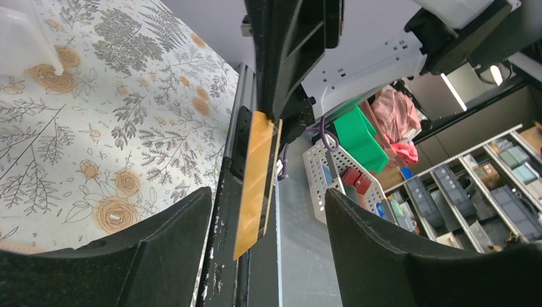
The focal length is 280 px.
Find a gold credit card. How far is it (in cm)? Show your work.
Position in the image: (264, 139)
Edge pixels: (250, 247), (267, 118)
Size in the image = √((267 − 250)² + (247 − 118)²) = 130 px
Actual size ≈ 7.9 cm
Depth = focal length × actual size / size in the image = 280 × 7.9 / 130 = 17.0 cm
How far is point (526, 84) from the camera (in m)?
3.769
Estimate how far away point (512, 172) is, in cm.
331.7
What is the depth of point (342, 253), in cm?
11.0
